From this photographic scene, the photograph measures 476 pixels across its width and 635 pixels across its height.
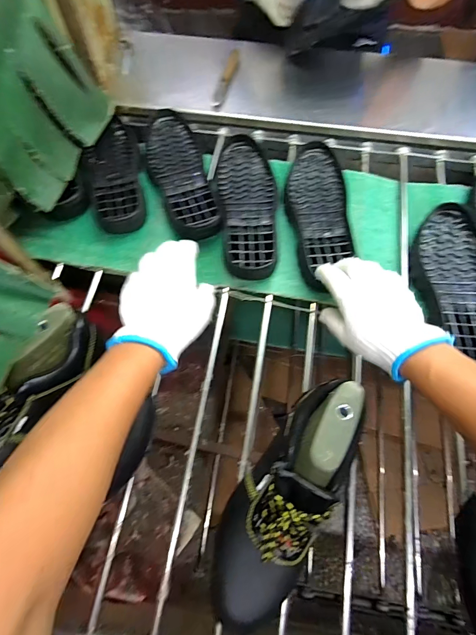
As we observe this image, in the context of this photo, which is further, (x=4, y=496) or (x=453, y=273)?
(x=453, y=273)

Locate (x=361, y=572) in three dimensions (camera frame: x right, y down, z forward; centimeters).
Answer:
(34.1, 70.8, 92.4)

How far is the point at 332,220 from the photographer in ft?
1.876

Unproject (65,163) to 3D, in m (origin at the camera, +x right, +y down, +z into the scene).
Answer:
(-0.290, -0.259, 0.576)

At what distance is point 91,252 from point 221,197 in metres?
0.240

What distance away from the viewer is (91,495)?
0.246m

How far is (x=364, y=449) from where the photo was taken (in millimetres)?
1059

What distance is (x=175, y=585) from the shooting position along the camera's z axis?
554 mm

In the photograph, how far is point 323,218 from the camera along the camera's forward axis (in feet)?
1.881

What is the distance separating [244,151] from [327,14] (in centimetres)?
29.0

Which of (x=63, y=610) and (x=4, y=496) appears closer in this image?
(x=4, y=496)

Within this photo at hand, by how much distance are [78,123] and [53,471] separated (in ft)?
1.885

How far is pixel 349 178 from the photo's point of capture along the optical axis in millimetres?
595

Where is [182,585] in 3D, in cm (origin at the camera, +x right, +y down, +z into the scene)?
(-9.3, 45.1, 55.8)

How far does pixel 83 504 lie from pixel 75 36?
2.421 ft

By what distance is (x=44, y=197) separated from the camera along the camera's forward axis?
1.759 ft

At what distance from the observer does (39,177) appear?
53.1 cm

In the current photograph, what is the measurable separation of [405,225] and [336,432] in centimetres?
41.1

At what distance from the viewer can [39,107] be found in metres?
0.535

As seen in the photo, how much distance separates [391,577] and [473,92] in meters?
1.218

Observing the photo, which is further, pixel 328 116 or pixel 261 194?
pixel 328 116

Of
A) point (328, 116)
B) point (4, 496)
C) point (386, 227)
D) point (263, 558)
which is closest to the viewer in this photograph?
point (4, 496)

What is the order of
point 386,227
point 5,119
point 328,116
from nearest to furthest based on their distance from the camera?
point 5,119 → point 386,227 → point 328,116
